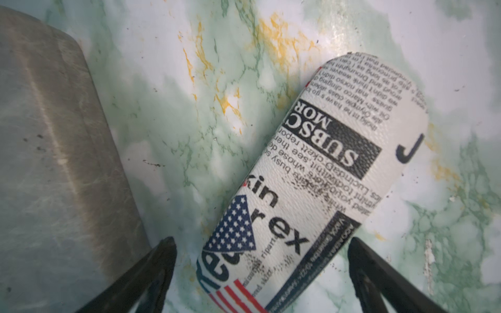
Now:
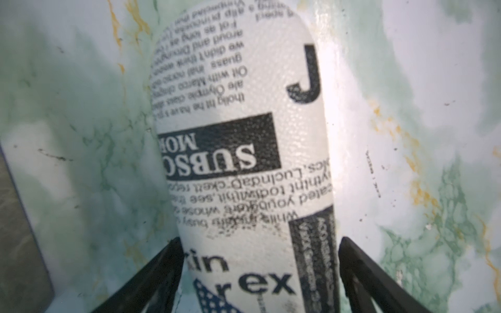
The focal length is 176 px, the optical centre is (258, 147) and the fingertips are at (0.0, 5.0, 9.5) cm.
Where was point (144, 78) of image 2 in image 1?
[210, 102]
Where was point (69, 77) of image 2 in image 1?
[161, 107]
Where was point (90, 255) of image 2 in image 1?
[178, 234]
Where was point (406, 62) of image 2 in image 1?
[415, 60]
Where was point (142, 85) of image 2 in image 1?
[209, 107]
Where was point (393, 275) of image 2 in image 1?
[422, 244]
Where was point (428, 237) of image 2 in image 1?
[453, 208]
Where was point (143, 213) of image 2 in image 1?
[213, 201]
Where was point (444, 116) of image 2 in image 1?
[455, 101]
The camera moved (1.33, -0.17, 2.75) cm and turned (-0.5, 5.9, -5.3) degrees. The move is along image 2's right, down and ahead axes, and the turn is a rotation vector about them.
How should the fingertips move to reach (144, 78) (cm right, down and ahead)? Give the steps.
In image 1: (210, 102)
Lens distortion: small
Corrected for the turn = (210, 102) rotated by (0.5, -5.9, 5.3) degrees = (194, 94)
Disparity in x = 194 - 144 = 50 px
Pixels from centre = 194 - 258 = -64 px
Depth = (focal length * move right - pixels from centre * move ahead) / disparity = (176 * 1.33 - (-64) * 2.75) / 50 = (234.08 - (-176)) / 50 = 410.08 / 50 = 8.2 cm
Right of the camera: about -5.4 cm
Down from the camera: about -3.0 cm
Offset = (right, down, depth) - fingertips = (-5.4, -3.0, 8.2) - (0.0, 5.0, 9.5) = (-5.4, -8.0, -1.3) cm
Between the fingers? no
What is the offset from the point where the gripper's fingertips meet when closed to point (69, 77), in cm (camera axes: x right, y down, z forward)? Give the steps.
In image 1: (161, 107)
Lens distortion: small
Corrected for the turn = (161, 107) rotated by (0.5, -5.9, 5.3) degrees = (140, 92)
Disparity in x = 140 - 69 = 71 px
Pixels from centre = 140 - 258 = -118 px
Depth = (focal length * move right - pixels from centre * move ahead) / disparity = (176 * 1.33 - (-118) * 2.75) / 71 = (234.08 - (-324.5)) / 71 = 558.58 / 71 = 7.9 cm
Right of the camera: about -8.6 cm
Down from the camera: about -2.9 cm
Offset = (right, down, depth) - fingertips = (-8.6, -2.9, 7.9) - (0.0, 5.0, 9.5) = (-8.6, -7.9, -1.6) cm
Between the fingers? no
